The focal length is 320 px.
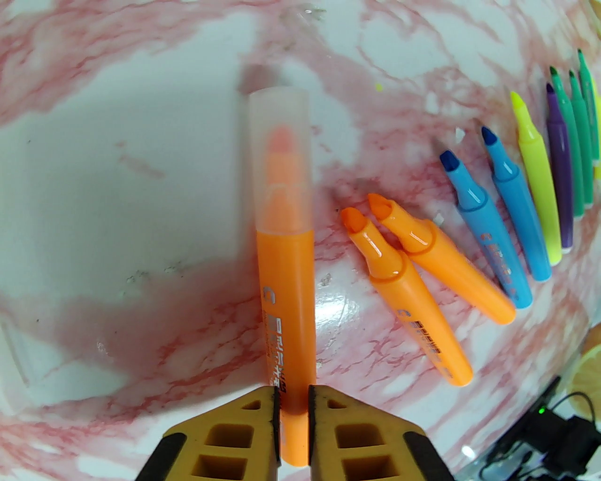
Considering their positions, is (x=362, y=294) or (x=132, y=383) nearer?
(x=132, y=383)

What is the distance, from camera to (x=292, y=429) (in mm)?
92

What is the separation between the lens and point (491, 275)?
0.14 meters

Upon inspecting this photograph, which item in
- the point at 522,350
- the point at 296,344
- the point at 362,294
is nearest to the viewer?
the point at 296,344

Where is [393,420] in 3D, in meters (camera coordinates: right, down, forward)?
(0.025, 0.044, 0.066)

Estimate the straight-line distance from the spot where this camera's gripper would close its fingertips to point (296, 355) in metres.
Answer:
0.02

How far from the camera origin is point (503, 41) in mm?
110

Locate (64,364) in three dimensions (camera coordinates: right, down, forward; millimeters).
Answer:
(-71, 38, 73)

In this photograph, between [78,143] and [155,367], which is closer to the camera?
[78,143]

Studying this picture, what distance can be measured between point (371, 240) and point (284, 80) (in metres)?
0.05

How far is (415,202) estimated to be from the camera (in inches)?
4.18

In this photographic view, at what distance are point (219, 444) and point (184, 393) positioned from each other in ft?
0.09

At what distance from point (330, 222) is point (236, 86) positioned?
0.05m

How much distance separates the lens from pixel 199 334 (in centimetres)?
8.8

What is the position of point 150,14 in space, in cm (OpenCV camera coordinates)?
(-3.8, -6.1, 6.0)

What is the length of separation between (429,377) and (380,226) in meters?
0.09

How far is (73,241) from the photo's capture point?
6.8 cm

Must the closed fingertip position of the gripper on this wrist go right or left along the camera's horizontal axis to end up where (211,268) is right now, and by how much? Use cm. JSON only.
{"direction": "left", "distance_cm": 1.7}

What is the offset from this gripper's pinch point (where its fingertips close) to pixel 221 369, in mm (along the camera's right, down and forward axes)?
(-17, -5, 2)

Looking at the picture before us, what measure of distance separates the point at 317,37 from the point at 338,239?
0.206 feet

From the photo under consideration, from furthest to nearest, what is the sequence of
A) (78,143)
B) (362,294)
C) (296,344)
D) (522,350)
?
(522,350), (362,294), (296,344), (78,143)

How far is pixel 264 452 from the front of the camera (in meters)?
0.06

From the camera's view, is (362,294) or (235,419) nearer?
(235,419)

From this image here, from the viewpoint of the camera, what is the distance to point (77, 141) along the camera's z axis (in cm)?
6.3

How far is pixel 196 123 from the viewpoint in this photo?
0.07 metres

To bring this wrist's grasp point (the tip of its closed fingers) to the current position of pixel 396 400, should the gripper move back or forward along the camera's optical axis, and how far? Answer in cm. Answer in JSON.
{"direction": "forward", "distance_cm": 4.1}

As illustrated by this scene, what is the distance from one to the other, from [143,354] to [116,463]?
62 millimetres
